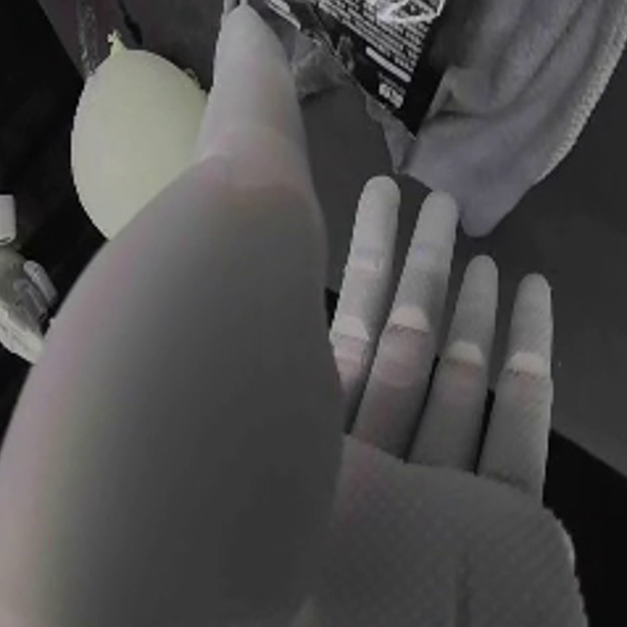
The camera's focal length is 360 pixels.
[request] What's the camera depth reading for pixel (301,43) (inches)?
[reply] 7.6 inches
[request] What's the camera depth reading for pixel (470,193) (inches)?
[reply] 7.7 inches
[request] What's the camera depth reading for pixel (188,106) (inches)?
[reply] 11.6 inches
[request] What's the camera depth reading for pixel (517,80) (inches)?
[reply] 5.1 inches
[request] What's the camera depth reading for pixel (541,122) (inches)?
[reply] 5.5 inches
[request] What's the camera depth reading for pixel (557,251) (inches)?
[reply] 7.7 inches
[request] what is distance of pixel (578,283) to the camera
(Unit: inches)
[reply] 7.8 inches
[request] Q: distance between pixel (578,283) and pixel (557,251) (inches)?
[reply] 1.0 inches
